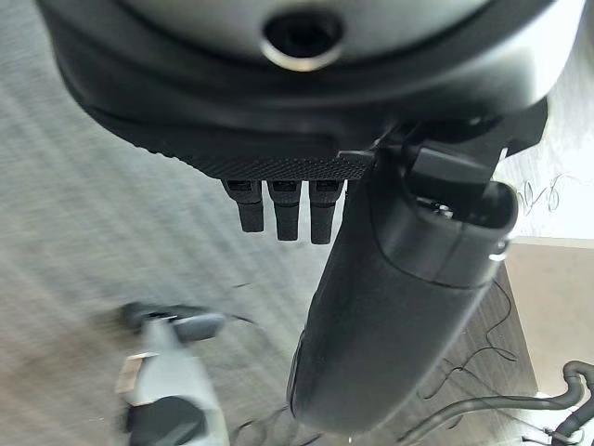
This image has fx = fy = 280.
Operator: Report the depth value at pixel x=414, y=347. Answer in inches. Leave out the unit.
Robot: 2.8
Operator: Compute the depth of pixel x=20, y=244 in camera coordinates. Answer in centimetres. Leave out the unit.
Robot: 48.9
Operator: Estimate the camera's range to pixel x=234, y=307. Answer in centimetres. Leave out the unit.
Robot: 70.3
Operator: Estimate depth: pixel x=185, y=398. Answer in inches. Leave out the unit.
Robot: 14.5
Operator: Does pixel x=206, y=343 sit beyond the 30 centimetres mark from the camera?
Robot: yes
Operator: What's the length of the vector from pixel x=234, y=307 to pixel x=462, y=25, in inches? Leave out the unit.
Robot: 28.7
